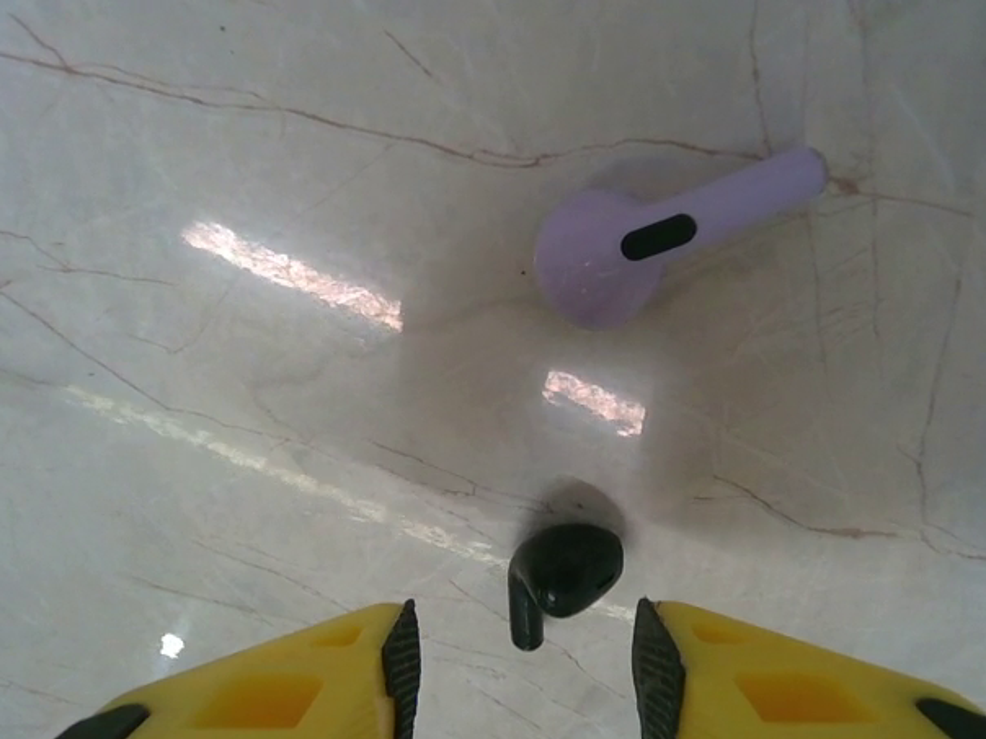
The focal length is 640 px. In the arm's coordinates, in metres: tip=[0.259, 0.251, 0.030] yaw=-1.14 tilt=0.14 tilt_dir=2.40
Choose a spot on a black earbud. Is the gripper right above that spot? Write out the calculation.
Black earbud: pixel (567, 573)
Going straight down, the gripper lands at: (535, 565)
Gap right in the picture: about 0.005 m
Gap up in the picture: about 0.012 m
Picture right, in the arm's axes = (cos(yaw), sin(yaw)) = (cos(-1.14), sin(-1.14)) = (0.418, -0.909)
Picture up, in the arm's axes = (-sin(yaw), cos(yaw)) = (0.909, 0.418)
Move = gap right * picture right + gap up * picture up = 0.005 * (0.418, -0.909) + 0.012 * (0.909, 0.418) = (0.013, 0.000) m
Goal = tip + move = (0.259, 0.251) + (0.013, 0.000) = (0.272, 0.251) m
Distance to move = sqrt(0.013^2 + 0.000^2) = 0.013 m
Lined up (within 0.02 m)? 0.013 < 0.02, so yes
